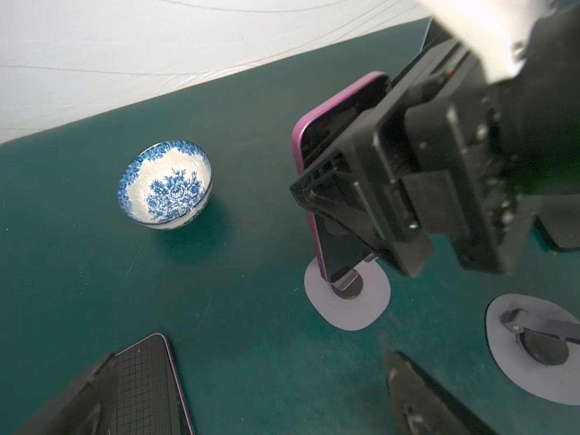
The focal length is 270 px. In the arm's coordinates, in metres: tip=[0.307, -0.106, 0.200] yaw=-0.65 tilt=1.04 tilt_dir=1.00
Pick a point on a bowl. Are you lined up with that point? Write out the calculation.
Bowl: at (167, 177)
Going straight down, the gripper lands at: (278, 391)
Error right in the image ~ -0.136 m
Error up in the image ~ 0.240 m
Image right, in the arm's axes = (cos(yaw), sin(yaw)) = (cos(-0.65), sin(-0.65)) = (0.796, -0.605)
Image up, in the arm's axes = (-sin(yaw), cos(yaw)) = (0.605, 0.796)
Move = error right * image right + error up * image up = -0.136 * (0.796, -0.605) + 0.240 * (0.605, 0.796) = (0.037, 0.273) m
Goal = tip + move = (0.307, -0.106) + (0.037, 0.273) = (0.344, 0.167) m
Distance to move = sqrt(0.037**2 + 0.273**2) = 0.275 m
Lined up (within 0.02 m)? 0.275 >= 0.02, so no
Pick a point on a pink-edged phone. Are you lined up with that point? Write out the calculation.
Pink-edged phone: at (333, 112)
Going straight down, the gripper lands at: (278, 391)
Error right in the image ~ 0.049 m
Error up in the image ~ 0.122 m
Image right, in the arm's axes = (cos(yaw), sin(yaw)) = (cos(-0.65), sin(-0.65)) = (0.796, -0.605)
Image up, in the arm's axes = (-sin(yaw), cos(yaw)) = (0.605, 0.796)
Move = error right * image right + error up * image up = 0.049 * (0.796, -0.605) + 0.122 * (0.605, 0.796) = (0.113, 0.067) m
Goal = tip + move = (0.307, -0.106) + (0.113, 0.067) = (0.420, -0.039) m
Distance to move = sqrt(0.113**2 + 0.067**2) = 0.131 m
Lined up (within 0.02 m)? 0.131 >= 0.02, so no
